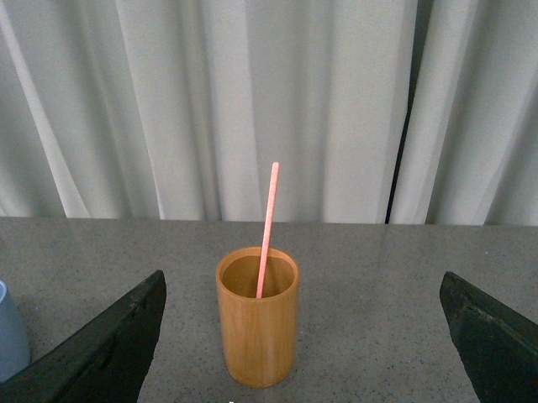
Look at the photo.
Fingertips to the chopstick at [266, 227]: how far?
25.0 cm
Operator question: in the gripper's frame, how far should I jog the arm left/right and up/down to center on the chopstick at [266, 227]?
left 1.2 cm, then down 12.6 cm
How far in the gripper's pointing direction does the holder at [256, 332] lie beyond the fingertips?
13.3 cm
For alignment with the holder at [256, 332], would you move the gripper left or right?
left
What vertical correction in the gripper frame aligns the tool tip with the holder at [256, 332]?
down 18.8 cm
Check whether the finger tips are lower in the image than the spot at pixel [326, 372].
no
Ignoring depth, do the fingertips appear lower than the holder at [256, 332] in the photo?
no
